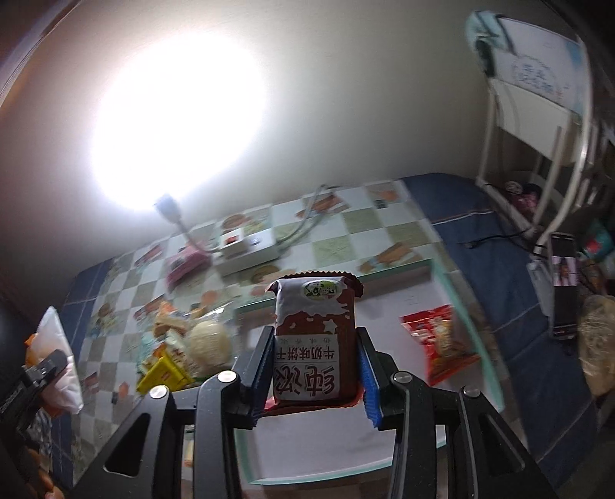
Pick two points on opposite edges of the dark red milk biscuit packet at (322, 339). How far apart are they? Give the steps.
Physical size ≈ 3.7 cm
Endpoints: (274, 341), (356, 339)
Apparent size = √((356 − 274)² + (341 − 339)²) = 82 px
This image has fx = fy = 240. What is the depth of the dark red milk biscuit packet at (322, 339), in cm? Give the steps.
Distance = focal length × physical size ÷ apparent size = 240 × 3.7 ÷ 82 = 10.8 cm
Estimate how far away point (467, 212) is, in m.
0.392
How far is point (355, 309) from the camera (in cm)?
31.3
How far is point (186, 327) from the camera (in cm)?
30.3
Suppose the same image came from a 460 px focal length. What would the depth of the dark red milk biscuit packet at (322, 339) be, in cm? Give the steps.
Distance = focal length × physical size ÷ apparent size = 460 × 3.7 ÷ 82 = 20.8 cm
